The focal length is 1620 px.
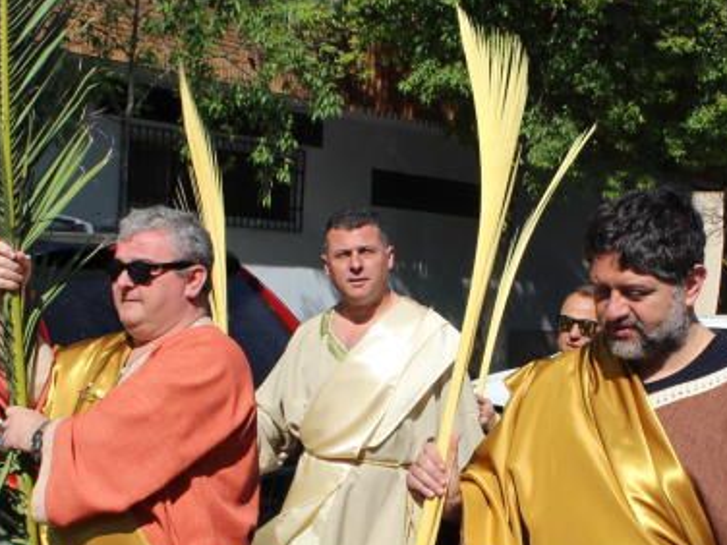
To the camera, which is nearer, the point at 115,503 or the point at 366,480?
the point at 115,503

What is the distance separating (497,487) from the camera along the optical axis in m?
3.26

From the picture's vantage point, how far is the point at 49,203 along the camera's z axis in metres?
3.95

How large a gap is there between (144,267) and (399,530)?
1603mm

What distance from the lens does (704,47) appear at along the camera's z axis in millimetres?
14534

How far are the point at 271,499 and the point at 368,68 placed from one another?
11.1 metres

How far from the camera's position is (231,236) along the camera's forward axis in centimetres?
1752

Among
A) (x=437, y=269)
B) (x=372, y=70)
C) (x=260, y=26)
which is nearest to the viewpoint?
(x=260, y=26)

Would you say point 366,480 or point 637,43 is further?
point 637,43

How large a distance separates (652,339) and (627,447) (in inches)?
8.3

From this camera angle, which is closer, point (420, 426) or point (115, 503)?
point (115, 503)

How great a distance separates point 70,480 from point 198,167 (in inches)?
52.0

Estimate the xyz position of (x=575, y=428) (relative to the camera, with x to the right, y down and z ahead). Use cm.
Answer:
(41, 30, 310)

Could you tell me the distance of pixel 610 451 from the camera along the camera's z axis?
3.04 meters

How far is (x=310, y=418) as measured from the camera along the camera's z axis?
5138 millimetres

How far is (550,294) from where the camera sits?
24.3 m

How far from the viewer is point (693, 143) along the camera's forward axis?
15.6 m

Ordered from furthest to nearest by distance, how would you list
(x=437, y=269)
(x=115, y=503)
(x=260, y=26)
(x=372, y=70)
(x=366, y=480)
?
(x=437, y=269) > (x=372, y=70) > (x=260, y=26) > (x=366, y=480) > (x=115, y=503)

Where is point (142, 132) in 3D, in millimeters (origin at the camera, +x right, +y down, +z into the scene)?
(-2148, -1357, 15944)

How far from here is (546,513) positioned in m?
3.13

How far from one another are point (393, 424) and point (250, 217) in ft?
42.5

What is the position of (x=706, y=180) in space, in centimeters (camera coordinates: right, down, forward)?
(476, -127, 2245)

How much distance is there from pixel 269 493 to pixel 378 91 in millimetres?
12647
